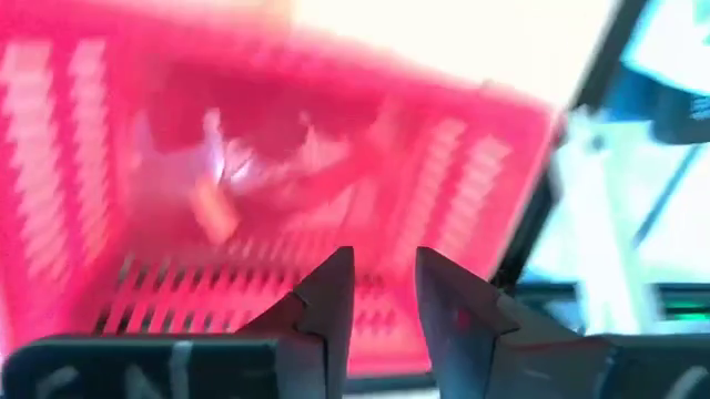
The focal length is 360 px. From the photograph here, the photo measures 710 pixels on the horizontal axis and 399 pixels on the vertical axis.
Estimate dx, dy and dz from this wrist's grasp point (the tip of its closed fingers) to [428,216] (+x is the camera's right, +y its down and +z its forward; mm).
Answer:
(24, -12, 63)

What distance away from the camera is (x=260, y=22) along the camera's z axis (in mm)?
137

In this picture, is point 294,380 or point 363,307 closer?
point 294,380

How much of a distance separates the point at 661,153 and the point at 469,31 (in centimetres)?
16.5

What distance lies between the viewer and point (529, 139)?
0.13 meters

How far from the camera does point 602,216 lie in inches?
7.23

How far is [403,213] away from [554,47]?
0.11 meters

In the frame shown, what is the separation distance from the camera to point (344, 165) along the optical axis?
0.17m

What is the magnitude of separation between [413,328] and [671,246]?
0.24 meters

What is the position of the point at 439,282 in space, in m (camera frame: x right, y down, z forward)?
(0.019, 0.018, 0.082)

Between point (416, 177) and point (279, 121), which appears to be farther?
point (416, 177)

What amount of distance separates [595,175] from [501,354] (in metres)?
0.17

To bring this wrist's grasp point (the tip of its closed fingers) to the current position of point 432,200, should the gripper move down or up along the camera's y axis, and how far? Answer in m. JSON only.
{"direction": "up", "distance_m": 0.020}

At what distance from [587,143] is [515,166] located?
0.09 m

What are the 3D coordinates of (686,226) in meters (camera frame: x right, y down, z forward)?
(0.249, 0.018, 0.270)

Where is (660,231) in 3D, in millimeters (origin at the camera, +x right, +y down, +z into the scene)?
(225, 21, 264)

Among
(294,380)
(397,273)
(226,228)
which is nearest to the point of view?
(294,380)

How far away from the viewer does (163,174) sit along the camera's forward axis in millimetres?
149

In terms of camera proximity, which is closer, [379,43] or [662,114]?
[379,43]

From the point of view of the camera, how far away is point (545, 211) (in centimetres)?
21.7

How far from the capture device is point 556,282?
0.820ft

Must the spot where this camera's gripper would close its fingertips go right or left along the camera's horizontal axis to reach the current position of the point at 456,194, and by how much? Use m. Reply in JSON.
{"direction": "right", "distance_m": 0.034}

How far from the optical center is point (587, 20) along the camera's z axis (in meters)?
0.17

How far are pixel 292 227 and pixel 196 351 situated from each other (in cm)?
14.5

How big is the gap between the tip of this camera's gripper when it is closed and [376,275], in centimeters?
9.2

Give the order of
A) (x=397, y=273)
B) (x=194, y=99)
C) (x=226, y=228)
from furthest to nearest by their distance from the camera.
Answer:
(x=397, y=273) > (x=226, y=228) > (x=194, y=99)

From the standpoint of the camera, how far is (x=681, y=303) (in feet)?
1.01
